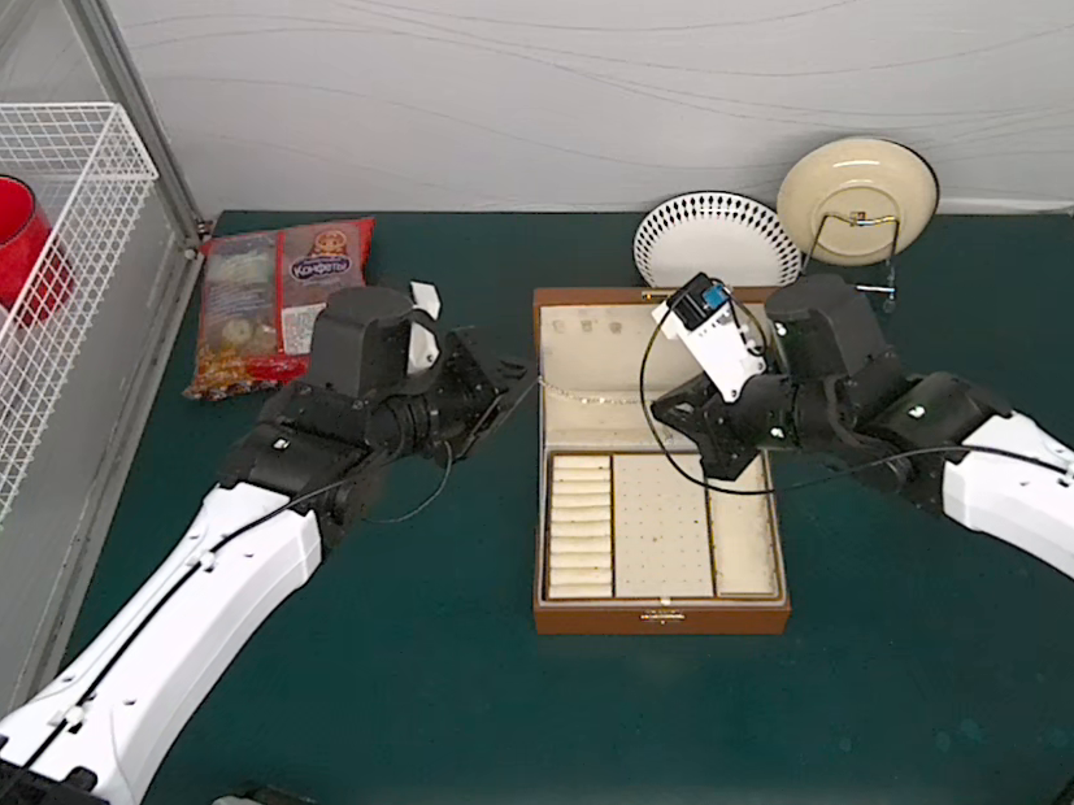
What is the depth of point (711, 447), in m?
0.70
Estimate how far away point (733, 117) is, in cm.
118.0
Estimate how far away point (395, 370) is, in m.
0.63
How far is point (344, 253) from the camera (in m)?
1.12
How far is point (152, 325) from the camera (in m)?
1.18
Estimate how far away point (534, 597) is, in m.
0.85
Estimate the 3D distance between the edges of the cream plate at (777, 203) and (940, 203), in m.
0.18
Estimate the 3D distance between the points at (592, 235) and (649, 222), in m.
0.08
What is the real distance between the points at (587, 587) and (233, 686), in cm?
39.4
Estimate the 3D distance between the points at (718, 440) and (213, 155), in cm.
79.6
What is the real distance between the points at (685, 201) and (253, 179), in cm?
55.6
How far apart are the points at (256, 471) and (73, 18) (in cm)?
68.6
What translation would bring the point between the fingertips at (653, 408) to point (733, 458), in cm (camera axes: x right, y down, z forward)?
5.5, 2.8, -8.8
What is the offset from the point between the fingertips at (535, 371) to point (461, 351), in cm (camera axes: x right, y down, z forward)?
-4.8, -2.2, -9.4
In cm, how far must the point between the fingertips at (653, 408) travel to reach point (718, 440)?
10.9
